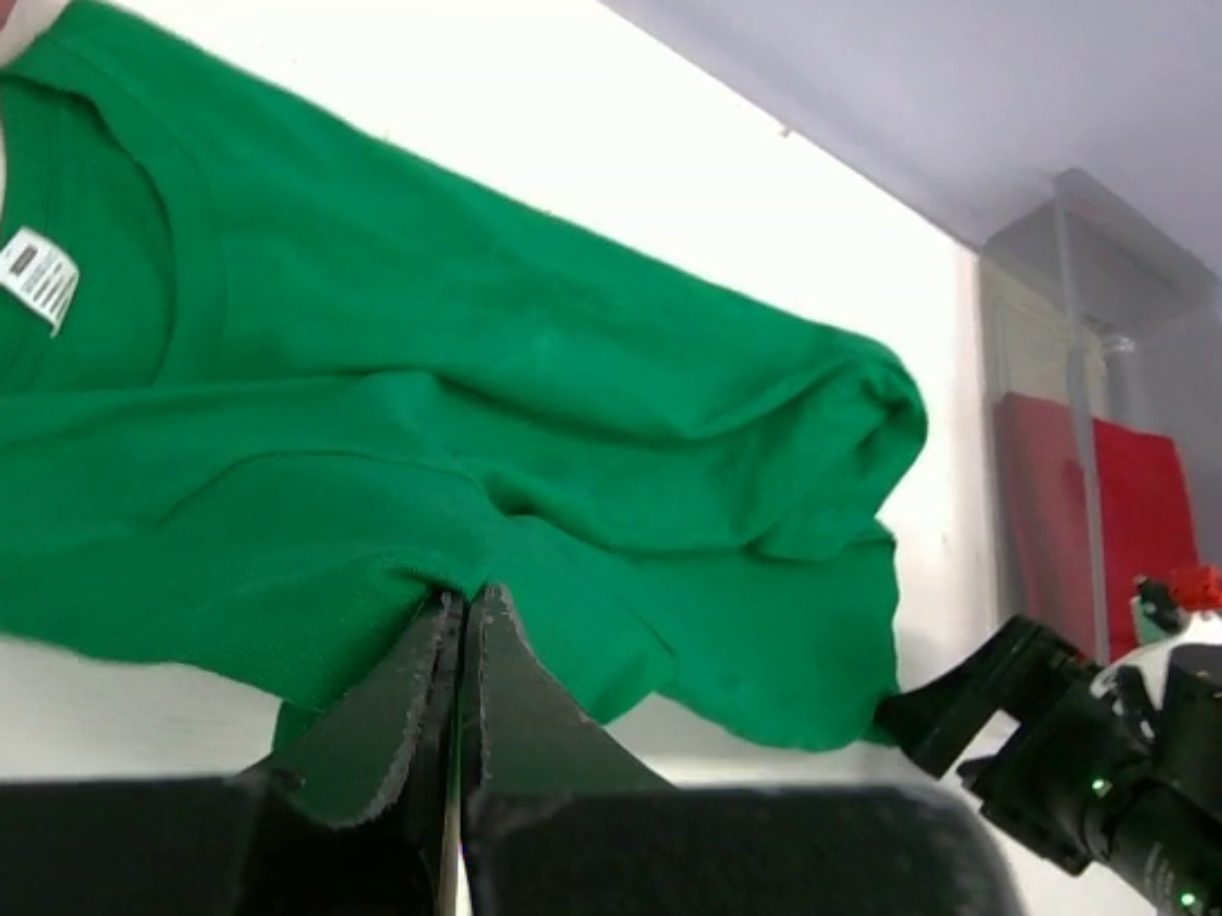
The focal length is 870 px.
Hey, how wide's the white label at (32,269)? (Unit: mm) To fit around the white label at (32,269), the fingers should spread 30 millimetres.
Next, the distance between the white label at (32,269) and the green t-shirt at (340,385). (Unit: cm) The distance separating the white label at (32,269) and the green t-shirt at (340,385) is roughly 12 centimetres.
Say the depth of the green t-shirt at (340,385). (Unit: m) The green t-shirt at (340,385) is at a depth of 0.36 metres.
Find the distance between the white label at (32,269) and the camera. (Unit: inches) The range from the camera to the white label at (32,269) is 13 inches.
